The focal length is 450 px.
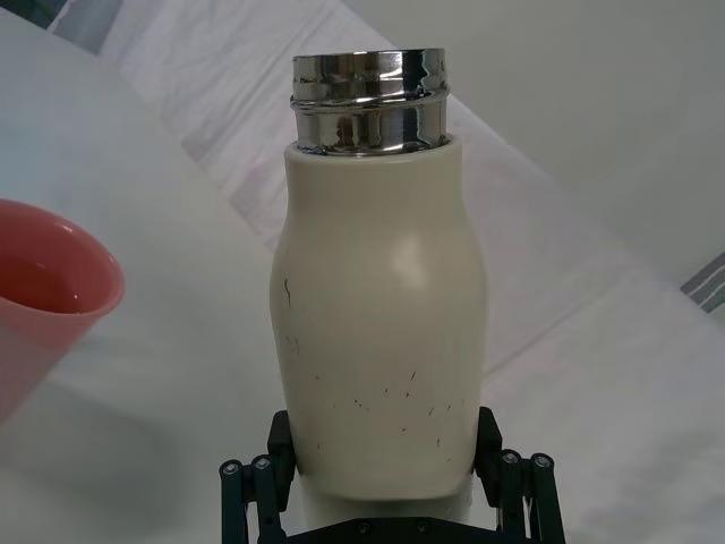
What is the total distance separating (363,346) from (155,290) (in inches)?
11.33

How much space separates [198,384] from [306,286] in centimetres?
22.3

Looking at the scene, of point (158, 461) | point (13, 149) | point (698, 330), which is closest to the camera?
point (158, 461)

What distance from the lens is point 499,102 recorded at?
2.441ft

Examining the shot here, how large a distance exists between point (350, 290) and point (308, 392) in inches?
1.59

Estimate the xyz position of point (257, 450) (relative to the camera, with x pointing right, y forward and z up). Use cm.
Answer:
(-7.4, 30.2, -11.6)

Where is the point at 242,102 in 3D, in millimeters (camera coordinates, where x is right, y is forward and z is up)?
(-190, 684, 272)

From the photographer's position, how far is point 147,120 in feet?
2.100

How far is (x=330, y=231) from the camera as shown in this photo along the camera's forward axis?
11.7cm

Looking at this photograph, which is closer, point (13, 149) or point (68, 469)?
point (68, 469)

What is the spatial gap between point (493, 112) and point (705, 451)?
0.562m

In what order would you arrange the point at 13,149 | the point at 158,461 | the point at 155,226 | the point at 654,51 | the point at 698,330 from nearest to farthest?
the point at 158,461
the point at 13,149
the point at 155,226
the point at 698,330
the point at 654,51

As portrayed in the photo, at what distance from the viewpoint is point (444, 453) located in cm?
14.3

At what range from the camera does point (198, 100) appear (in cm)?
71.4

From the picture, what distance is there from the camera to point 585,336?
50.0 cm

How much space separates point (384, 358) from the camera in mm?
123

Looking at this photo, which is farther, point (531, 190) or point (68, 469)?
point (531, 190)

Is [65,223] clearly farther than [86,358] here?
No

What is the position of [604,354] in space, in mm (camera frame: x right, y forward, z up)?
(264, 493, -83)

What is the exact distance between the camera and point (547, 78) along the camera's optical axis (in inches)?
27.57

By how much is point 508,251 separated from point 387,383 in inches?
17.33

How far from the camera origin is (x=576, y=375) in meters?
0.503

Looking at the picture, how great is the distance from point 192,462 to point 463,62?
2.382ft
